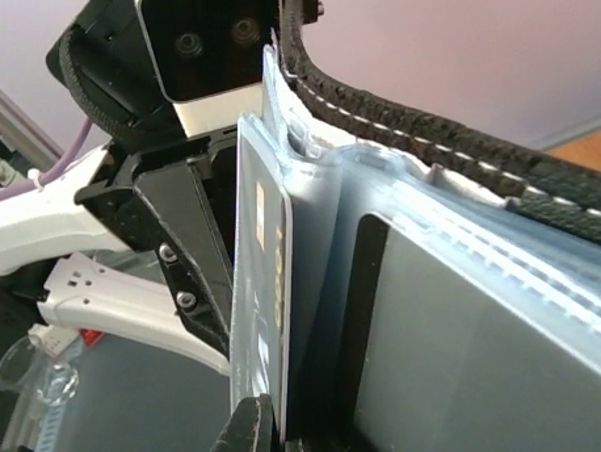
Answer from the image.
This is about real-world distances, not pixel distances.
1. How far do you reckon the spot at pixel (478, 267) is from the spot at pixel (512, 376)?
14 millimetres
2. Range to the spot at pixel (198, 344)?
463 millimetres
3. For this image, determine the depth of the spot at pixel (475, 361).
67 millimetres
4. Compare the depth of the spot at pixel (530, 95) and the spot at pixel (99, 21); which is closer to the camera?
the spot at pixel (99, 21)
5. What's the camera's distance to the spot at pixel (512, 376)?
63 millimetres
